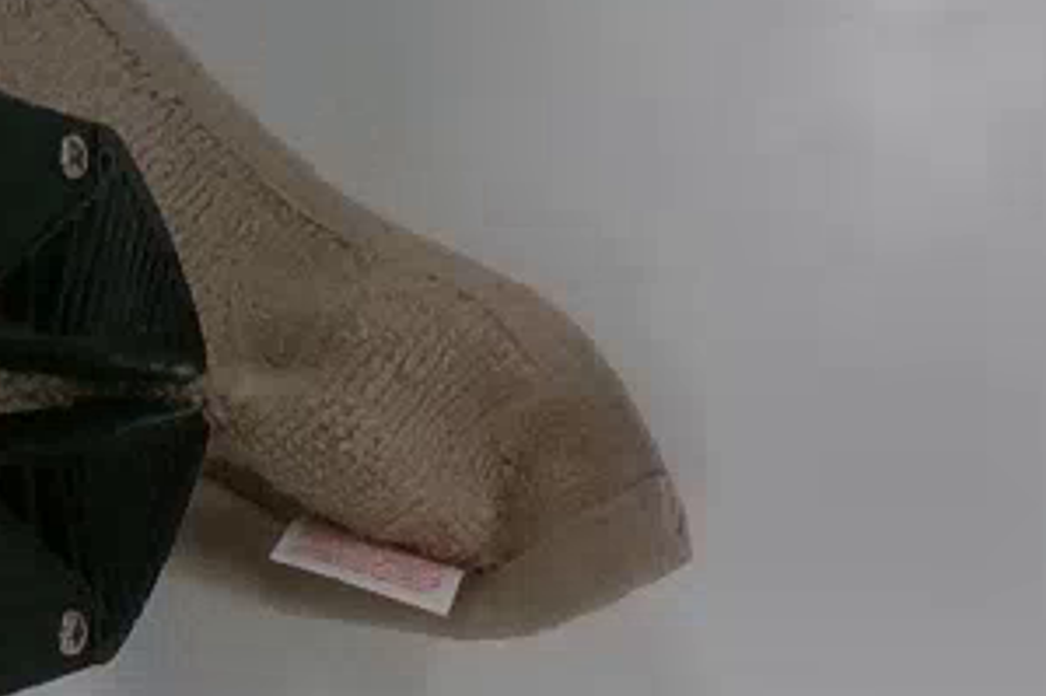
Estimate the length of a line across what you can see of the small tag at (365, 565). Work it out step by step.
Actual size: about 3.1 cm
Edge pixels: (276, 537), (456, 595)
Size in the image = sqrt((456 - 276)^2 + (595 - 537)^2) = 189 px
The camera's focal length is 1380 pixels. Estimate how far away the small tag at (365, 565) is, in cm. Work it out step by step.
Distance from the camera = focal length * actual size / size in the image = 1380 * 3.1 / 189 = 22.6 cm
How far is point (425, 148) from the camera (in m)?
0.25
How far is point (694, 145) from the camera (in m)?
0.27
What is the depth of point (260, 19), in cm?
24.5
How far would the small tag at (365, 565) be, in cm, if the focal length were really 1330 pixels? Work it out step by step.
Distance from the camera = focal length * actual size / size in the image = 1330 * 3.1 / 189 = 21.8 cm
